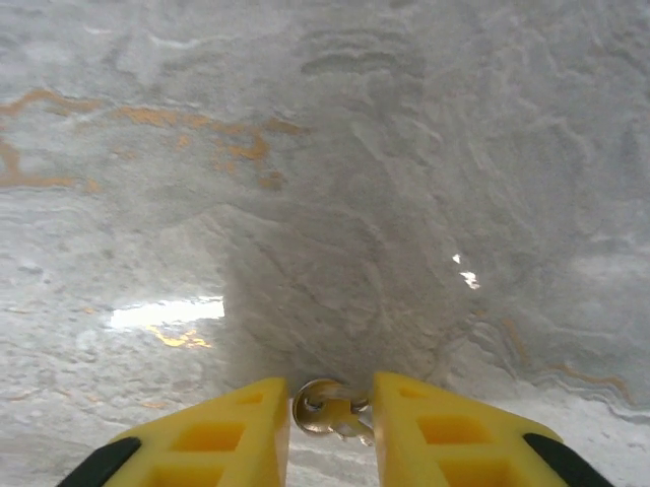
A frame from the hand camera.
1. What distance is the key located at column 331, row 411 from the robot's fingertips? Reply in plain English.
The key located at column 331, row 411 sits 0.3 in from the gripper's fingertips.
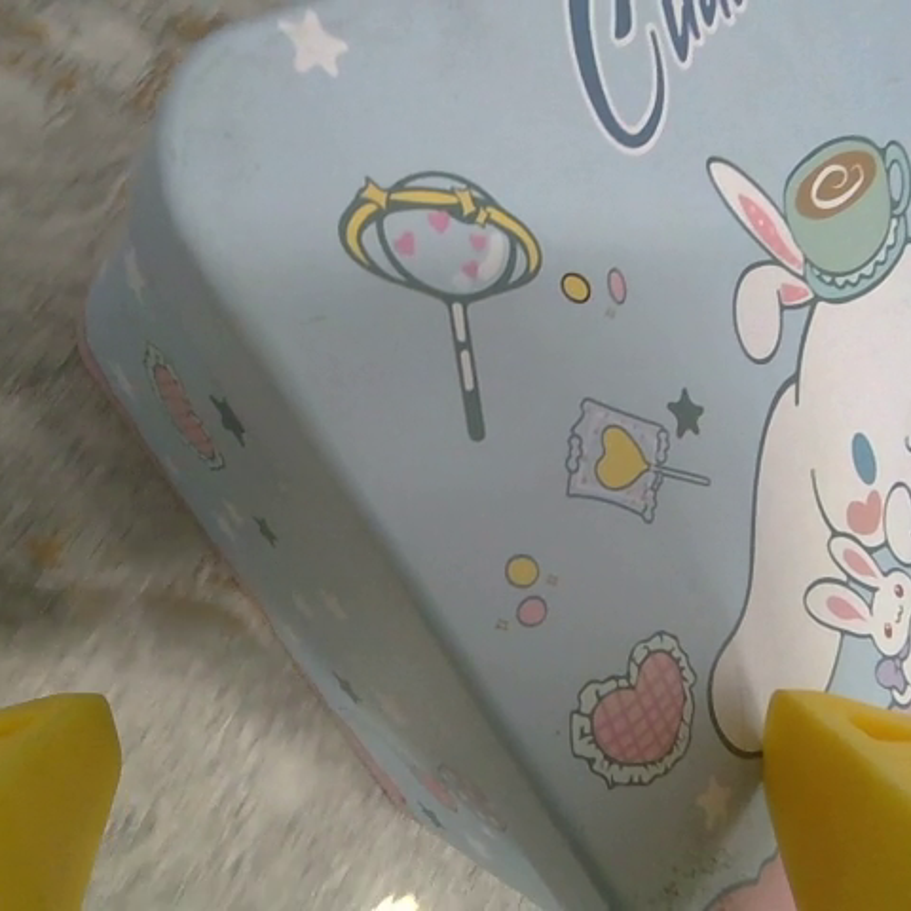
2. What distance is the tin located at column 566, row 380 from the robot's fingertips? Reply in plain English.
The tin located at column 566, row 380 sits 1.9 in from the gripper's fingertips.
